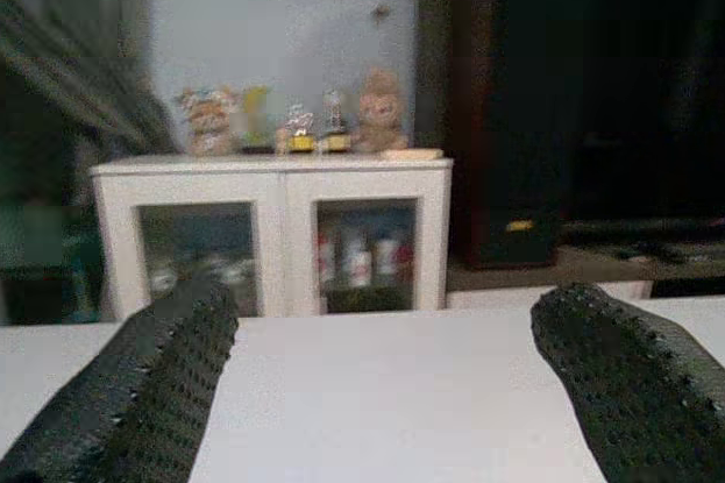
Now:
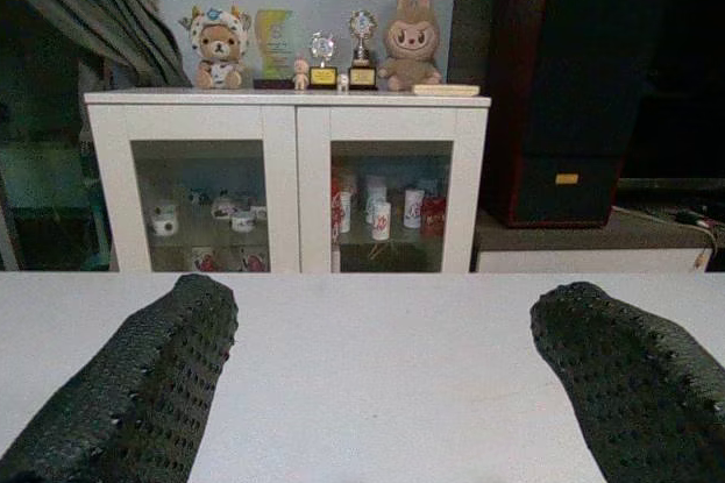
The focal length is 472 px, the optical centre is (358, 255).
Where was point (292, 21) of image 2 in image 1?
[273, 97]
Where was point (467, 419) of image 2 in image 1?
[445, 415]
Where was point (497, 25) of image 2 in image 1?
[452, 95]
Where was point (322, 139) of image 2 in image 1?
[306, 198]
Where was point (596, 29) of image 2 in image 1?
[533, 101]
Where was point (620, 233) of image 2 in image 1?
[570, 270]
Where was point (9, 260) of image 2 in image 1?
[1, 317]
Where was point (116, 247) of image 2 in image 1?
[116, 302]
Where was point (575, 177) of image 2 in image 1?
[526, 223]
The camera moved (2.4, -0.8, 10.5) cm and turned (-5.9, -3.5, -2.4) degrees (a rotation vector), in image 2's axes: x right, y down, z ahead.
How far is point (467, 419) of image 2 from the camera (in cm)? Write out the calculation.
In image 1: (445, 415)
Lens distortion: small
With the camera's turn undone = (445, 415) rotated by (5.9, 3.5, 2.4) degrees = (466, 368)
Shift in y = 368 - 419 = -51 px
Pixels from centre = 368 - 255 = 113 px
Depth = (focal length * move down - pixels from centre * move ahead) / shift = (472 * (-0.8) - 113 * 10.5) / (-51) = (-377.6 - 1186.5) / (-51) = -1564.1 / (-51) = 30.7 cm
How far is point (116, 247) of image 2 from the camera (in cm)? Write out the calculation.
In image 1: (116, 302)
Lens distortion: small
With the camera's turn undone = (116, 302) rotated by (5.9, 3.5, 2.4) degrees = (152, 243)
Shift in x = 152 - 116 = 36 px
Pixels from centre = 152 - 358 = -206 px
Depth = (focal length * move right - pixels from centre * move ahead) / shift = (472 * 2.4 - (-206) * 10.5) / 36 = (1132.8 - (-2163)) / 36 = 3295.8 / 36 = 91.6 cm
